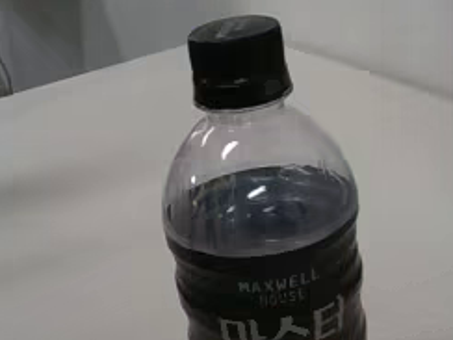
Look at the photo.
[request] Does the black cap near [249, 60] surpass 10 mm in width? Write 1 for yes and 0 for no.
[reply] 1
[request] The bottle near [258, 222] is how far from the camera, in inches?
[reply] 9.1 in.
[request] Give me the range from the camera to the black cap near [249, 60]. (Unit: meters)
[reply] 0.220 m.
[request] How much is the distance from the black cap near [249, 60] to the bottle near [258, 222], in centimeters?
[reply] 5.0 cm.
